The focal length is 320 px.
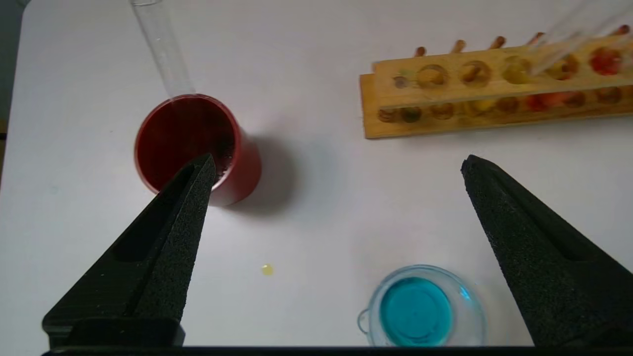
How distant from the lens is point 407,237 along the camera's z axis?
296mm

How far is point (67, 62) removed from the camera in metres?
0.369

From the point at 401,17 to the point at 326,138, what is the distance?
0.517ft

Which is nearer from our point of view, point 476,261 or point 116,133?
point 476,261

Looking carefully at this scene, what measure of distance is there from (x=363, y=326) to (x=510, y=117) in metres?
0.237

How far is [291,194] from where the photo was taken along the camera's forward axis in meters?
0.314

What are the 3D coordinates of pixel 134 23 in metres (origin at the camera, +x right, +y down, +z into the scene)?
(-0.210, -0.179, 0.372)

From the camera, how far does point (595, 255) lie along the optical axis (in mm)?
74

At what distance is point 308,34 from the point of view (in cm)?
34.8

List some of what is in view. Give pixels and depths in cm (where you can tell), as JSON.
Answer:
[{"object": "empty clear tube", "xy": [162, 55]}, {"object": "dark red cup", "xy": [197, 143], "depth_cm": 30.4}]

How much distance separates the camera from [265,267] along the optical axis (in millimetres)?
302

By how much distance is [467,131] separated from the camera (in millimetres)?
311

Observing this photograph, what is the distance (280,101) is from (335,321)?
0.222m

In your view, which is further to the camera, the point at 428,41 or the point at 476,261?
the point at 428,41

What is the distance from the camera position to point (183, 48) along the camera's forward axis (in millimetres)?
358

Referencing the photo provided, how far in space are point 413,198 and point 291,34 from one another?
21.8cm

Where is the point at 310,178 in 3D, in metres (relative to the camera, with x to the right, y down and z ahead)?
(-0.003, 0.003, 0.315)
